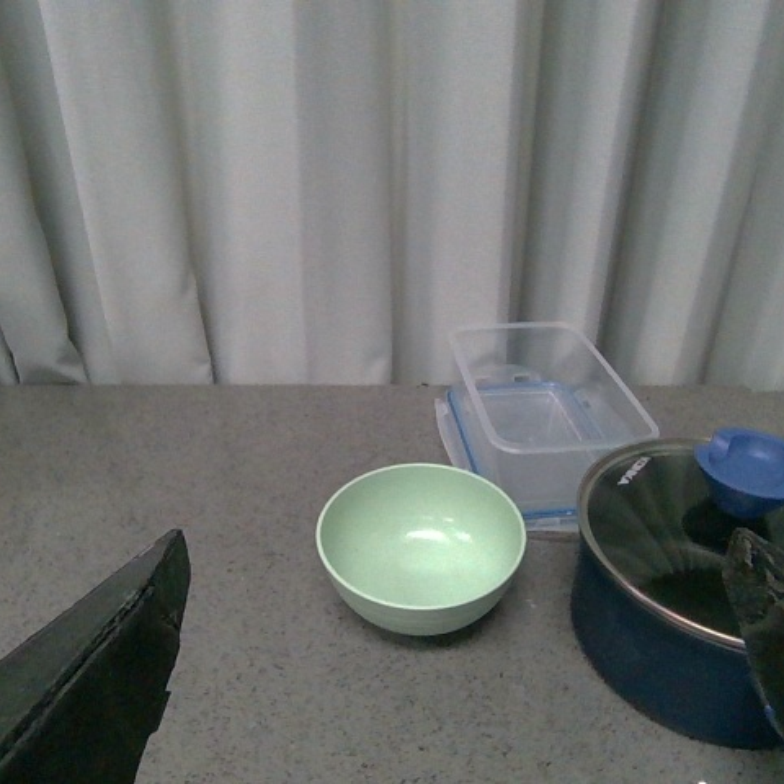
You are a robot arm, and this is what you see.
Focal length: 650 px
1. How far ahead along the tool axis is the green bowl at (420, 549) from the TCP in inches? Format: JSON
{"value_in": 10.9}
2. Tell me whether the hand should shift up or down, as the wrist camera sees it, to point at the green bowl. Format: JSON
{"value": "down"}
